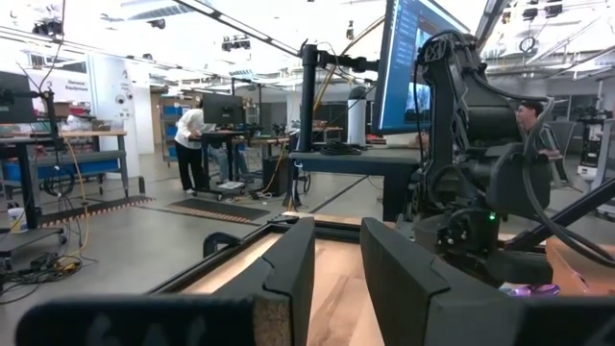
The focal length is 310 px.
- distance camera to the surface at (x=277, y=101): 5.52 m
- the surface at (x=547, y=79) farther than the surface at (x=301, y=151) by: 3.61 m
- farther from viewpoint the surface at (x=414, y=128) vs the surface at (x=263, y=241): the surface at (x=414, y=128)
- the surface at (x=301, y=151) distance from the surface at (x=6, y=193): 3.69 m
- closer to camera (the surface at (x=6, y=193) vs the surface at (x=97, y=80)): the surface at (x=6, y=193)
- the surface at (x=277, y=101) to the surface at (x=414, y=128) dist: 4.74 m
